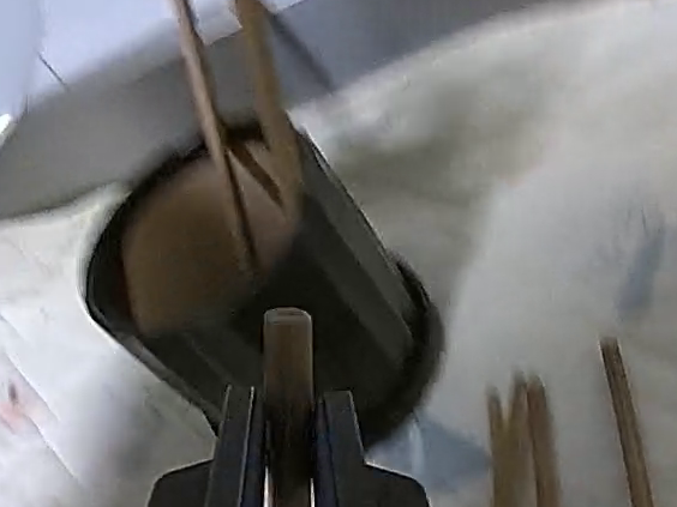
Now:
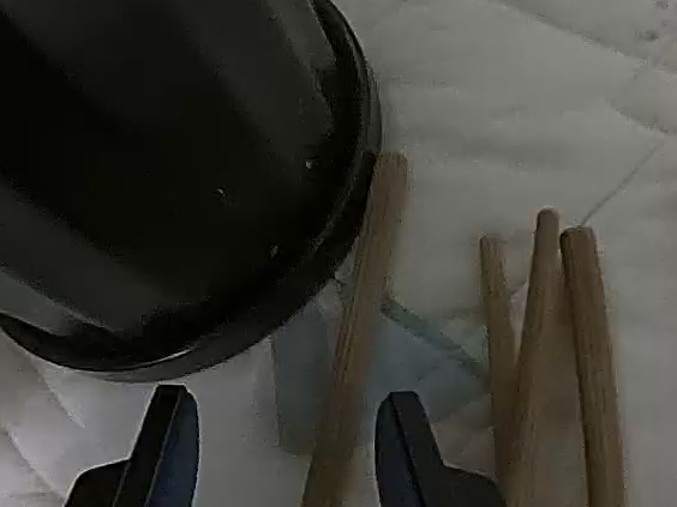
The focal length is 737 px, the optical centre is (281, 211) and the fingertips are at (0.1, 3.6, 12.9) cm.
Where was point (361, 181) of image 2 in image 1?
[430, 366]
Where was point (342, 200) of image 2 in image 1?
[419, 376]
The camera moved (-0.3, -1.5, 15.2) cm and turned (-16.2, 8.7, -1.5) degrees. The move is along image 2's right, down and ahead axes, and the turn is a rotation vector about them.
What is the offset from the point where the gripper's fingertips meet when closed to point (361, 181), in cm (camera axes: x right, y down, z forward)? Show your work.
Same point in image 1: (430, 366)
Lens distortion: too large to triangulate
Depth ≈ 15.6 cm
Right of the camera = (x − centre x) × depth ÷ focal length = (361 − 281) × 15.6 ÷ 737 = 1.7 cm
Down from the camera = (y − centre y) × depth ÷ focal length = (181 − 211) × 15.6 ÷ 737 = -0.6 cm
From the fingertips = (right, down, depth) − fingertips = (1.7, -0.6, 15.6) − (0.1, 3.6, 12.9) = (1.6, -4.2, 2.7) cm
Between the fingers? no
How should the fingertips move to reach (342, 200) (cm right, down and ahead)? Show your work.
Same point in image 1: (419, 376)
Lens distortion: too large to triangulate
Depth ≈ 15.2 cm
Right of the camera = (x − centre x) × depth ÷ focal length = (342 − 281) × 15.2 ÷ 737 = 1.3 cm
Down from the camera = (y − centre y) × depth ÷ focal length = (200 − 211) × 15.2 ÷ 737 = -0.2 cm
From the fingertips = (right, down, depth) − fingertips = (1.3, -0.2, 15.2) − (0.1, 3.6, 12.9) = (1.2, -3.8, 2.3) cm
Between the fingers? no
